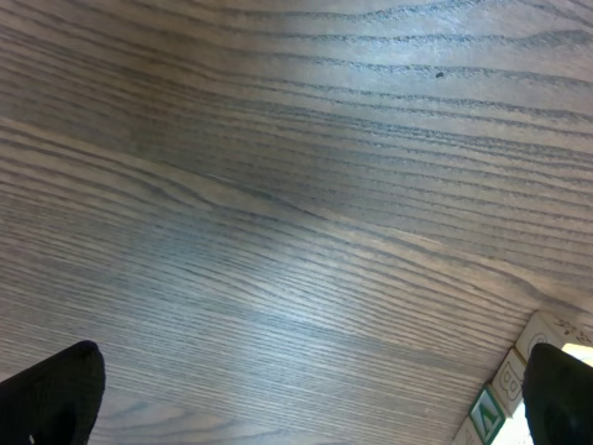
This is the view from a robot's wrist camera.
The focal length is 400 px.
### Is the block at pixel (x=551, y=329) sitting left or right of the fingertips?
From the hand's current position, the block at pixel (x=551, y=329) is to the right.

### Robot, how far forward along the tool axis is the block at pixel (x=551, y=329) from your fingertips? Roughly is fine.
The axial distance from the jaws to the block at pixel (x=551, y=329) is 4 inches.

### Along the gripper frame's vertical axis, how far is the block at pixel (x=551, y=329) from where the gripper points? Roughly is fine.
The up/down move of the end effector in its own frame that lines it up with the block at pixel (x=551, y=329) is 3 inches down.

